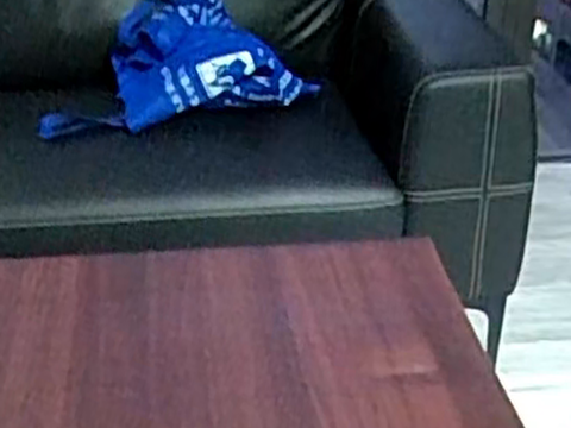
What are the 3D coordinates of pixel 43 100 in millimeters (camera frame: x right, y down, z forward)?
(-578, -272, 2157)

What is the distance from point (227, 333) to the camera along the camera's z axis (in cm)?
54.5

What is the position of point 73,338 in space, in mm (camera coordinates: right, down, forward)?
(-127, 75, 544)

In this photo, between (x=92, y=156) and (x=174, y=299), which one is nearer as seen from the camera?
(x=174, y=299)

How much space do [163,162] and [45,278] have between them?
1.030 meters

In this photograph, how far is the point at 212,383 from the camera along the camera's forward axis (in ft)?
1.676

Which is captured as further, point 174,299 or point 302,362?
point 174,299

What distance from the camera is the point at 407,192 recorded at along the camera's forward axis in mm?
1492

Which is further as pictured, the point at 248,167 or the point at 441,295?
the point at 248,167

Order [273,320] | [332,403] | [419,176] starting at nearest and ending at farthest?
[332,403]
[273,320]
[419,176]

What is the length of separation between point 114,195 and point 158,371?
111.4 centimetres

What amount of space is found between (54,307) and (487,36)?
1.434 meters

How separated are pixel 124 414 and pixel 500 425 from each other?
193 millimetres

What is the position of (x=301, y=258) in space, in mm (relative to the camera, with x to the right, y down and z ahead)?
(10, 29, 613)

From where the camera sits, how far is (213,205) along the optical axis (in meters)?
1.491

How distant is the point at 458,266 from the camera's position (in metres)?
1.545

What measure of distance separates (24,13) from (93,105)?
0.262 m

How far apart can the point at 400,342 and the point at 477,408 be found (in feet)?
0.215

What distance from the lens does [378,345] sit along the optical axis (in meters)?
0.537

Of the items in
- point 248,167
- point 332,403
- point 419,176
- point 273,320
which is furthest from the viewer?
point 248,167

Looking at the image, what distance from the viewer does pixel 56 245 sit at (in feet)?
4.924

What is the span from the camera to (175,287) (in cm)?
58.9

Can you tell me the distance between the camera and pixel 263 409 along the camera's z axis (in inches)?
19.22
